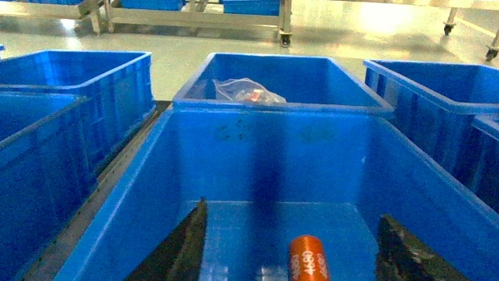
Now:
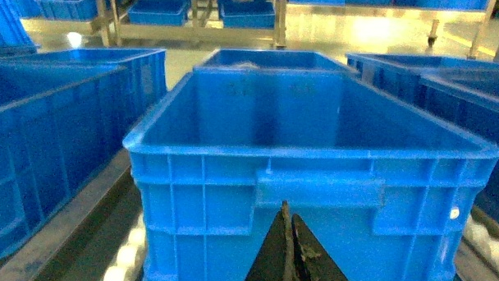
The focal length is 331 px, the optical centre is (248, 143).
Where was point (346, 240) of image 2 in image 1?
out of view
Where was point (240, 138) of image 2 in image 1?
[234, 191]
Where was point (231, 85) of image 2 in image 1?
[222, 126]
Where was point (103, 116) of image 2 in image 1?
[50, 173]
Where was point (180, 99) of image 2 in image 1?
[141, 180]
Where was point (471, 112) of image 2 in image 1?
out of view
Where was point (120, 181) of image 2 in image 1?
out of view
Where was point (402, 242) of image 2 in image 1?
out of view
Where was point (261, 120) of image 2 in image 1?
[262, 170]
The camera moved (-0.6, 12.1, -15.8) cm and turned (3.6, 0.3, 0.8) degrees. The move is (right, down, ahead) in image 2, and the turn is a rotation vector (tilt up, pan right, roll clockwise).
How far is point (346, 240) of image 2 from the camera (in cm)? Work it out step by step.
Same point in image 1: out of view, so can't triangulate
Depth by eye ~ 29.7 cm
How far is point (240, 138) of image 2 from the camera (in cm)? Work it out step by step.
Same point in image 1: (234, 191)
Lens distortion: small
Without the rotation = (234, 191) rotated by (-3.6, -0.3, -0.8) degrees = (233, 213)
Parallax in y = 213 - 138 = 75 px
Pixels from centre = 213 - 143 = 70 px
Depth = (focal length * move down - pixels from centre * move ahead) / parallax = (331 * 12.1 - 70 * (-15.8)) / 75 = (4005.1 - (-1106)) / 75 = 5111.1 / 75 = 68.1 cm
